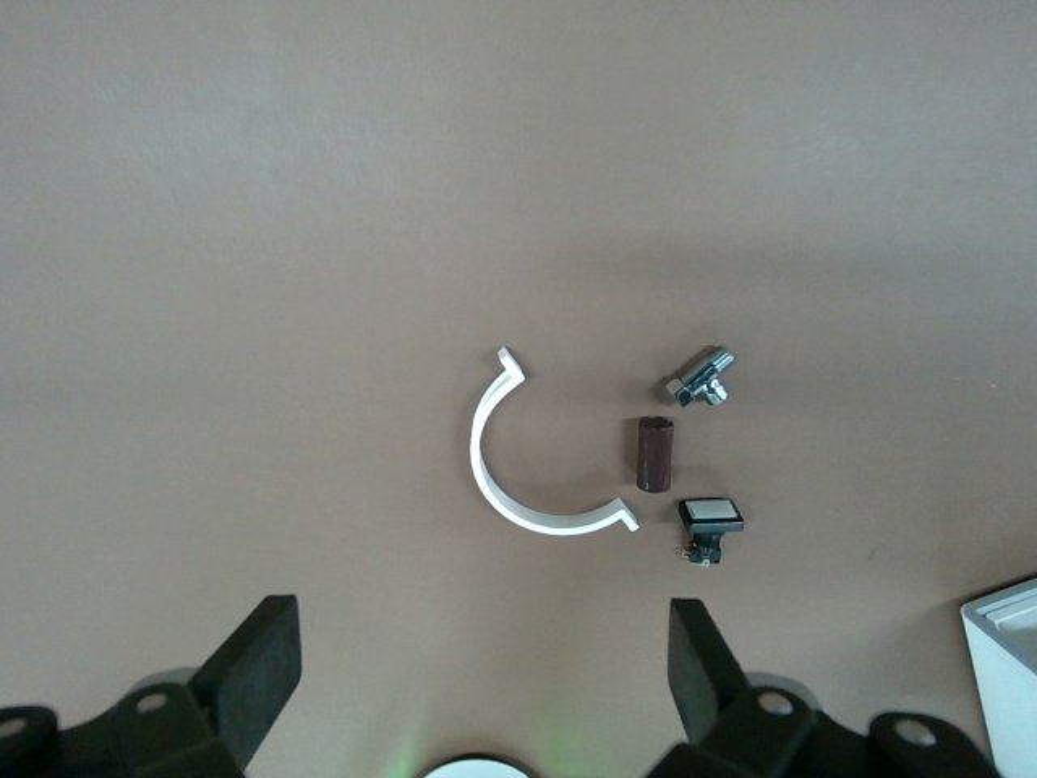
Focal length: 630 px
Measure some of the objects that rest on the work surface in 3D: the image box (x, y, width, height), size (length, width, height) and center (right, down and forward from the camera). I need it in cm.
1. silver metal connector: [666, 347, 70, 60], [5.0, 4.5, 2.1], [15.0, -1.1, 52.7] cm
2. dark brown cylinder: [637, 417, 37, 76], [6.2, 2.7, 2.5], [11.6, 5.6, 54.5] cm
3. black electronic component: [679, 498, 65, 69], [6.3, 5.0, 3.3], [17.2, 13.3, 56.7] cm

